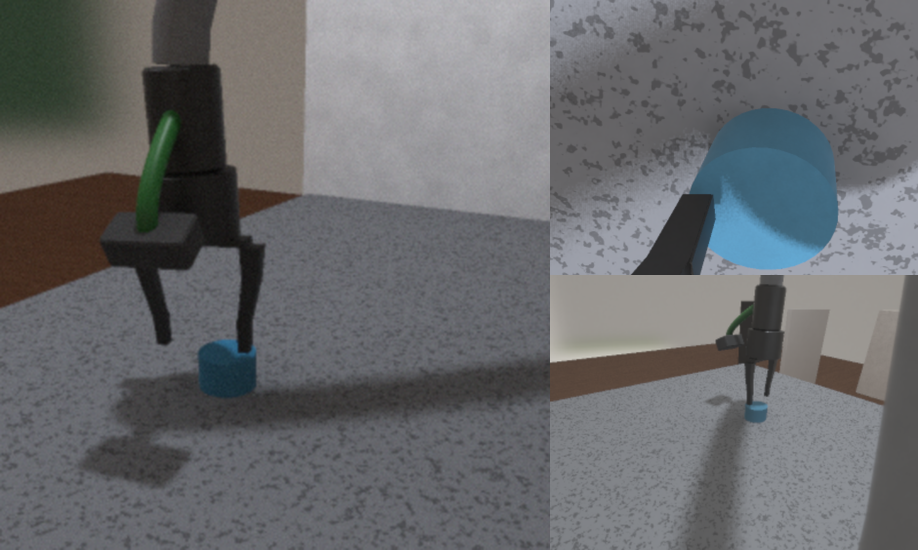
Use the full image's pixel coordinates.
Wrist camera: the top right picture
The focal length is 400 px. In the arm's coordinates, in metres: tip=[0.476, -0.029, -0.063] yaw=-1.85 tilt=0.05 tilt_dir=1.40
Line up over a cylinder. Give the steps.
Cylinder: pixel (770, 189)
Where the gripper would land: (818, 198)
Offset right in the picture: about -0.015 m
Offset up in the picture: about 0.003 m
Picture right, in the arm's axes = (cos(yaw), sin(yaw)) = (cos(-1.85), sin(-1.85)) = (-0.276, -0.961)
Picture up, in the arm's axes = (-sin(yaw), cos(yaw)) = (0.961, -0.276)
Move = offset right * picture right + offset up * picture up = -0.015 * (-0.276, -0.961) + 0.003 * (0.961, -0.276) = (0.007, 0.014) m
New position = tip + move = (0.476, -0.029) + (0.007, 0.014) = (0.483, -0.015) m
Length of the move = sqrt(0.007^2 + 0.014^2) = 0.016 m
Lined up before moving (within 0.02 m)? 0.016 < 0.02, so yes
